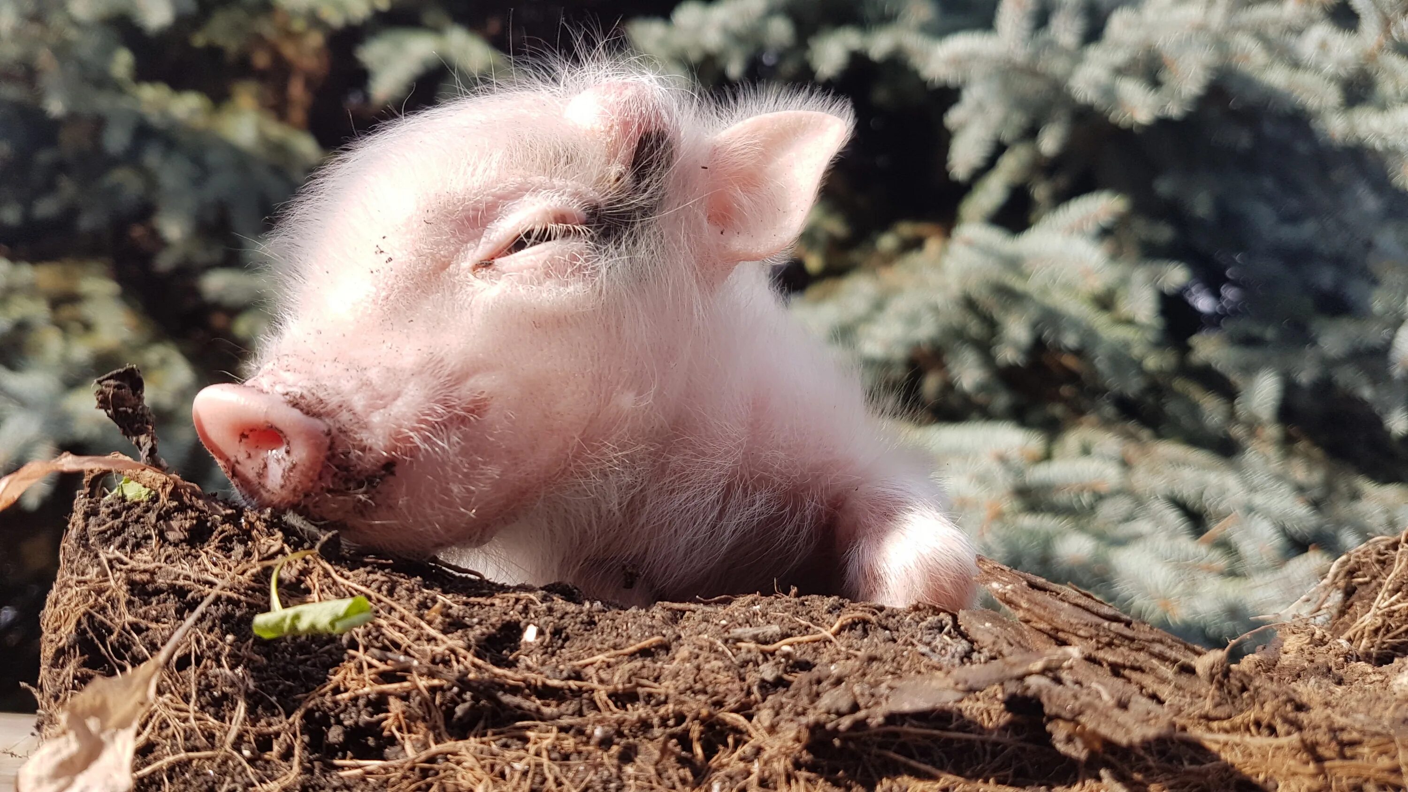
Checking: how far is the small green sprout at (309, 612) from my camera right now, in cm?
30

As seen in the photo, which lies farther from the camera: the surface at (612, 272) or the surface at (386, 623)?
surface at (612, 272)

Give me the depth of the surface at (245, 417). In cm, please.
35

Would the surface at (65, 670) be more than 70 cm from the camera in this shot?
Nope.

